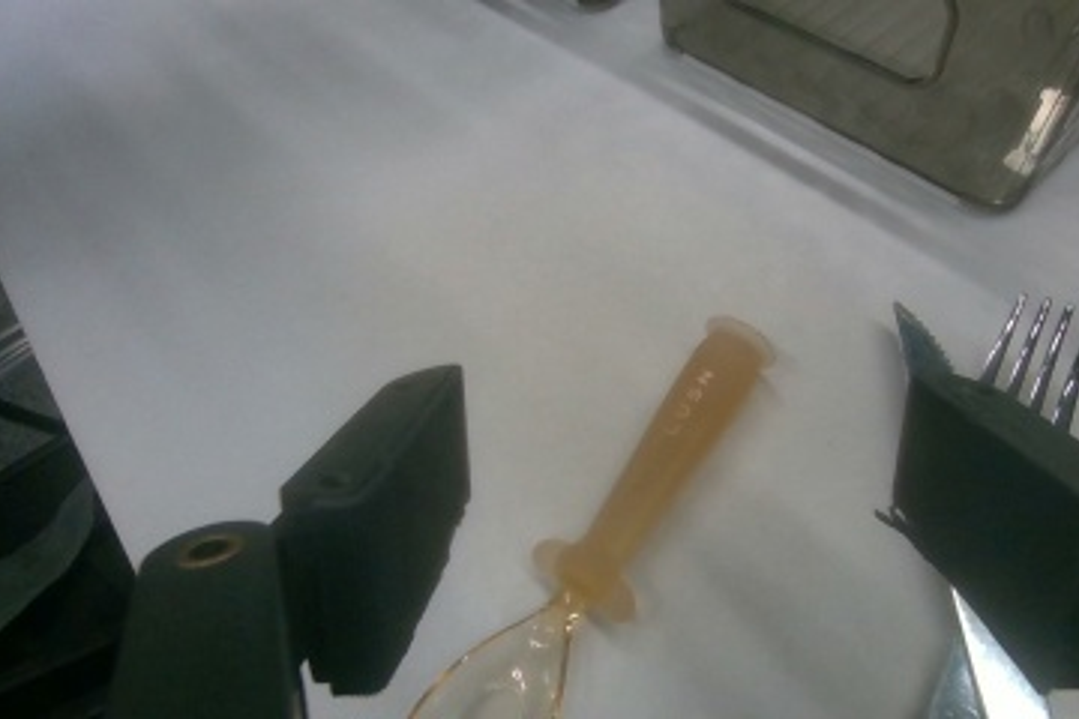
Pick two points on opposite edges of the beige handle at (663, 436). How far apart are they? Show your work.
Actual size ≈ 8.5 cm
Opposite edges: (576, 595), (730, 317)
Size in the image = √((730 - 576)² + (595 - 317)²) = 318 px
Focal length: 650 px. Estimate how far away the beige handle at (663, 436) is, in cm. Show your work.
Depth = focal length · actual size / size in the image = 650 · 8.5 / 318 = 17.4 cm
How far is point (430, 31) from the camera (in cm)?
28.8
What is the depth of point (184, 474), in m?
0.187
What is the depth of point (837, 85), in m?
0.210
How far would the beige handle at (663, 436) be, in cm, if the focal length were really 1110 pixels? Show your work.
Depth = focal length · actual size / size in the image = 1110 · 8.5 / 318 = 29.7 cm
